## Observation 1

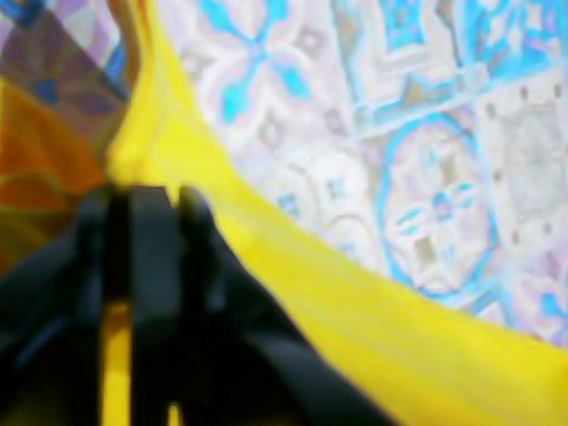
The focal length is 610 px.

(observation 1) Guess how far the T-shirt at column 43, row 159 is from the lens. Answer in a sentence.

Measured from the camera, the T-shirt at column 43, row 159 is 15.9 centimetres away.

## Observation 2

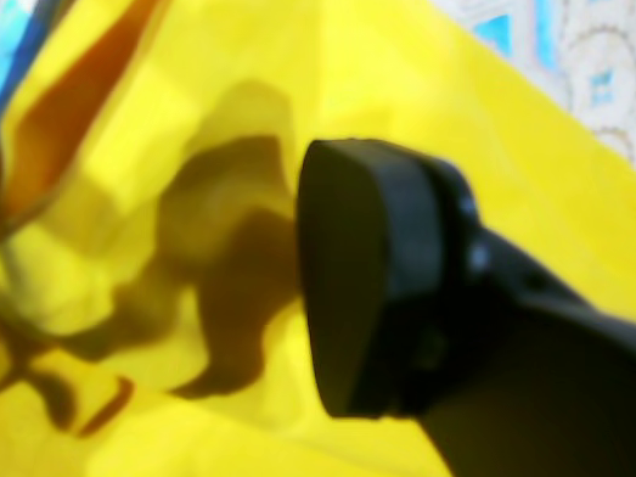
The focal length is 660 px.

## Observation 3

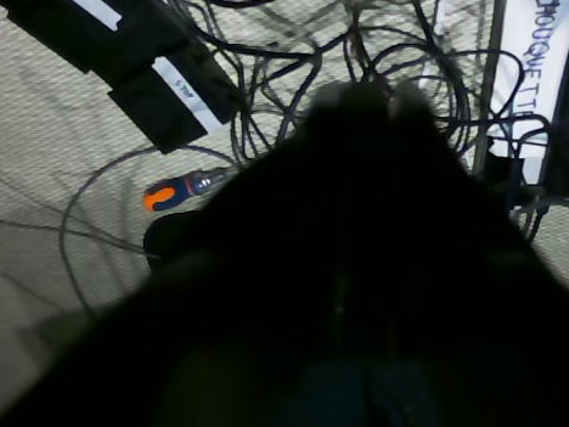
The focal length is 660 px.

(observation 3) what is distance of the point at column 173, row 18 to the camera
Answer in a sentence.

The point at column 173, row 18 has a depth from the camera of 65.7 centimetres.

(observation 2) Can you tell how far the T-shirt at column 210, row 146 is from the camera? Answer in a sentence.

Relative to the camera, the T-shirt at column 210, row 146 sits at a depth of 11.3 centimetres.

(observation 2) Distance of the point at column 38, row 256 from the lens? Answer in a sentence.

The picture puts the point at column 38, row 256 at a depth of 9.2 centimetres.

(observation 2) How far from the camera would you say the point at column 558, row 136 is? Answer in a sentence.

Along the camera's viewing axis, the point at column 558, row 136 is 18.9 centimetres out.

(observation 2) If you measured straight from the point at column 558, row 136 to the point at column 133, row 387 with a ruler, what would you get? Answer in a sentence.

Going straight from the point at column 558, row 136 to the point at column 133, row 387 covers 13.1 centimetres.

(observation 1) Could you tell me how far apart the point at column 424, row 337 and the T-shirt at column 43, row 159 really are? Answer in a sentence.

The estimated distance from the T-shirt at column 43, row 159 to the point at column 424, row 337 is 18.6 centimetres.

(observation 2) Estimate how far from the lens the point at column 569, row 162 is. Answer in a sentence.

Measured from the camera, the point at column 569, row 162 is 19.4 centimetres away.

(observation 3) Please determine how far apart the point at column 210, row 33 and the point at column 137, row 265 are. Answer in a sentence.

In the real scene, the point at column 210, row 33 and the point at column 137, row 265 are separated by 32.3 centimetres, point to point.

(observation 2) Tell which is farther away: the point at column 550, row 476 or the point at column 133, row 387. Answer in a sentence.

Between the point at column 550, row 476 and the point at column 133, row 387, the more distant from the lens is the point at column 133, row 387.

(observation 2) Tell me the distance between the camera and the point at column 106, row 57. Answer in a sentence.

Judging by eye, the point at column 106, row 57 is 10.4 centimetres from the camera.

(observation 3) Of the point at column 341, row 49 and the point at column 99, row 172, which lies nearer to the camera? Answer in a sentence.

In the comparison between the point at column 341, row 49 and the point at column 99, row 172, the closer to the camera is the point at column 341, row 49.

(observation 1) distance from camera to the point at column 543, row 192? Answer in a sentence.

The depth at the point at column 543, row 192 is 37.0 centimetres.

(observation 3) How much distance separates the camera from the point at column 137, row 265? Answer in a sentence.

The picture puts the point at column 137, row 265 at a depth of 86.0 centimetres.

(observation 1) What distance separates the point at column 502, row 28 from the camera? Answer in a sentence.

The depth at the point at column 502, row 28 is 36.2 centimetres.

